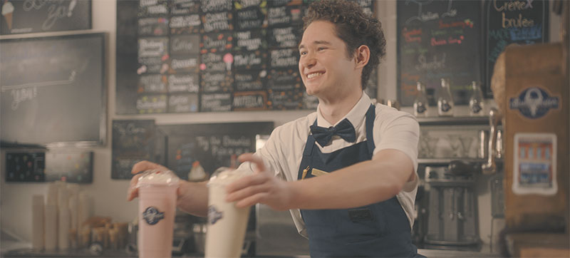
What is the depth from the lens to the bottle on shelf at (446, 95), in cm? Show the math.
Edges: (445, 78), (445, 116)
Actual span across the view ≈ 25.8 cm
Span in the image = 116 - 78 = 38 px
Focal length ≈ 510 px
Depth = focal length · actual span / span in the image = 510 · 25.8 / 38 = 346.3 cm
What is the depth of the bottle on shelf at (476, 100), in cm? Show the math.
Edges: (476, 81), (476, 115)
Actual span across the view ≈ 23.3 cm
Span in the image = 115 - 81 = 34 px
Depth = focal length · actual span / span in the image = 510 · 23.3 / 34 = 349.5 cm
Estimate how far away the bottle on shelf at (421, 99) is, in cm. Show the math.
Edges: (421, 82), (418, 116)
Actual span across the view ≈ 23.8 cm
Span in the image = √((421 - 418)² + (116 - 82)²) = 34 px
Depth = focal length · actual span / span in the image = 510 · 23.8 / 34 = 357.0 cm
